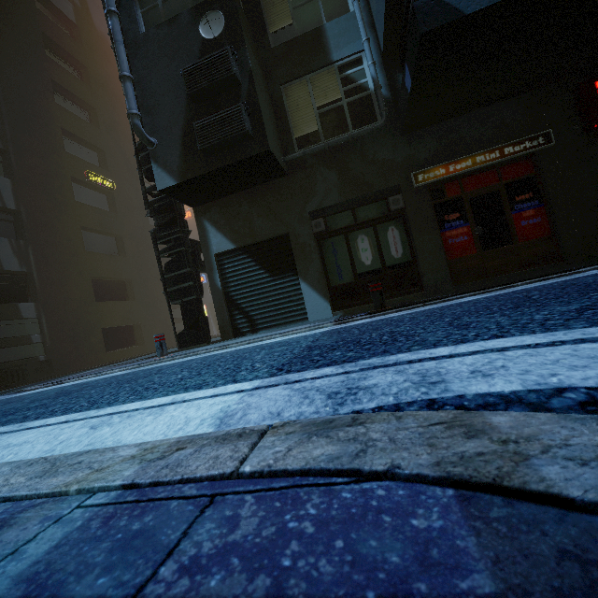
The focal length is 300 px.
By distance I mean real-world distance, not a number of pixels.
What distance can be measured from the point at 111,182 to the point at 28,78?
19.8ft

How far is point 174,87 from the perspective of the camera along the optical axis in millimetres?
7219

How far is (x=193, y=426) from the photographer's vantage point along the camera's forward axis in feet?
4.36

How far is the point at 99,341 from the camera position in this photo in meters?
16.7

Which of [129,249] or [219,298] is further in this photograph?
[129,249]

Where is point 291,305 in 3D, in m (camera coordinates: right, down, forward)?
(-0.22, 0.17, 8.26)

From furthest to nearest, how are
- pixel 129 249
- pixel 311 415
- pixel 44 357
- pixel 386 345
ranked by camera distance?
1. pixel 129 249
2. pixel 44 357
3. pixel 386 345
4. pixel 311 415

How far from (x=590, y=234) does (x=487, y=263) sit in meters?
2.04

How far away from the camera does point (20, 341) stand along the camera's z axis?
42.7ft

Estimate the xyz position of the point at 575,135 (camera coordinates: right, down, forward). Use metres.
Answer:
(6.10, -3.62, 6.61)

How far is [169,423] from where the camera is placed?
1424 millimetres

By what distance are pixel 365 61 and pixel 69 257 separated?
16.9m

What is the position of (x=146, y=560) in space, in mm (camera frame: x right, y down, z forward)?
(-270, 462, 529)

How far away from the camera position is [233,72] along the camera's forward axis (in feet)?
21.2

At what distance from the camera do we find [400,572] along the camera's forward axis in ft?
1.30

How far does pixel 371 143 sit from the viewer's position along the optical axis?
761 centimetres

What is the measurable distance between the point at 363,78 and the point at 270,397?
9.06m

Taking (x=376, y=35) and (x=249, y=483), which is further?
(x=376, y=35)

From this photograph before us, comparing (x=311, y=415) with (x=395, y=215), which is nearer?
(x=311, y=415)

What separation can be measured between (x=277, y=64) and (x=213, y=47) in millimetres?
1918

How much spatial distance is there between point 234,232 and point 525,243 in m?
7.33

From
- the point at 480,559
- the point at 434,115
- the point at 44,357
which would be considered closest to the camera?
the point at 480,559

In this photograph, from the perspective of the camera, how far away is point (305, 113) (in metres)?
8.09
